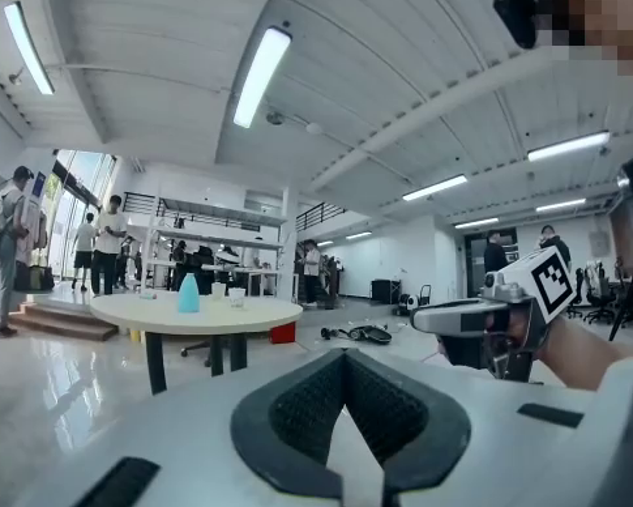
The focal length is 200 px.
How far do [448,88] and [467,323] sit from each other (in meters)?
2.562

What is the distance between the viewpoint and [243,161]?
3297mm

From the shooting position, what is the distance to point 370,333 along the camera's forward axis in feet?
9.160

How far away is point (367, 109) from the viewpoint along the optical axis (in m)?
2.002

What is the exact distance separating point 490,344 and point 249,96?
2277 millimetres

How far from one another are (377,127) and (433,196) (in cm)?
254.3

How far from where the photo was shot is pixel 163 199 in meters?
2.320

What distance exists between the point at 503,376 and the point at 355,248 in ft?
21.536

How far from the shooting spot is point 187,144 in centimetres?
272.8

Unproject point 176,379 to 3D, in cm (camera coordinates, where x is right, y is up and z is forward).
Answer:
(-121.1, -105.1, 134.1)

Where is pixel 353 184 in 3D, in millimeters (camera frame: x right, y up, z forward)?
(743, 1435, 3921)

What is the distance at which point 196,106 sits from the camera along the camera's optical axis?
6.530 ft

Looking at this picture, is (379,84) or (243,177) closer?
(379,84)

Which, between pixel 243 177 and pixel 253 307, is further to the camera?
pixel 243 177

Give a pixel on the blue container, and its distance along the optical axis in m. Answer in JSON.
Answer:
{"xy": [188, 294], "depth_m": 0.659}

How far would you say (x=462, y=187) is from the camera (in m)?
3.342

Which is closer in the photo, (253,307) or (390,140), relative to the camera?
(253,307)

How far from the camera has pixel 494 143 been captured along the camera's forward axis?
1.974 metres
